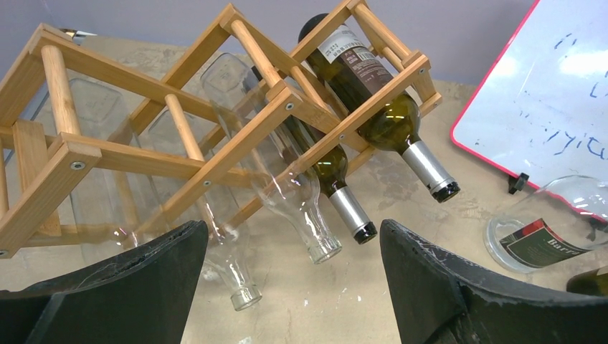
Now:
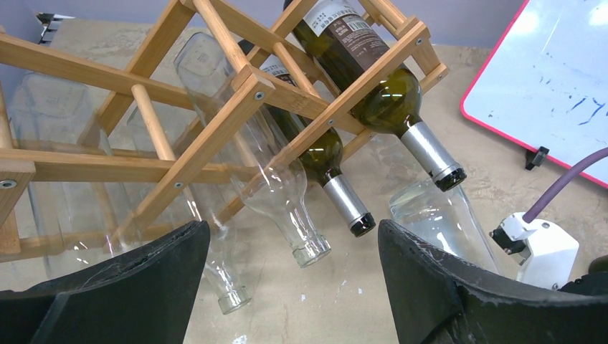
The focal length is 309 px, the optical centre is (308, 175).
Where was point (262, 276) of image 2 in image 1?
[267, 281]
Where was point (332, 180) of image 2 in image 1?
[338, 191]
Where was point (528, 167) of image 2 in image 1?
[510, 191]
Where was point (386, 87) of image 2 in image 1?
[390, 109]
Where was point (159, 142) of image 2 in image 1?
[190, 145]
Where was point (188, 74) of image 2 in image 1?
[212, 89]
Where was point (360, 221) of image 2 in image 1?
[363, 229]
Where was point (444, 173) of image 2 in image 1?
[440, 185]
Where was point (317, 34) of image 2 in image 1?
[330, 61]
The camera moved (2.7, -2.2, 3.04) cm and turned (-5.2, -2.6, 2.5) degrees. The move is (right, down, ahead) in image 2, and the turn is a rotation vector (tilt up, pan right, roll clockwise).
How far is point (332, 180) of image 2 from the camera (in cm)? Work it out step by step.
Match in image 1: (338, 191)
Lens distortion: small
With the camera's turn undone = (338, 191) rotated by (5.2, 2.6, -2.5) degrees = (352, 161)
Disparity in x = 352 - 332 = 20 px
Pixels from centre = 352 - 308 = 44 px
Depth = (focal length * move right - pixels from centre * move ahead) / disparity = (309 * 2.7 - 44 * 3.04) / 20 = (834.3 - 133.76) / 20 = 700.54 / 20 = 35.0 cm
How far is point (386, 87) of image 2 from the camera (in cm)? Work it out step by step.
Match in image 1: (390, 109)
Lens distortion: small
With the camera's turn undone = (390, 109) rotated by (5.2, 2.6, -2.5) degrees = (404, 74)
Disparity in x = 404 - 386 = 18 px
Pixels from centre = 404 - 308 = 96 px
Depth = (focal length * move right - pixels from centre * move ahead) / disparity = (309 * 2.7 - 96 * 3.04) / 18 = (834.3 - 291.84) / 18 = 542.46 / 18 = 30.1 cm
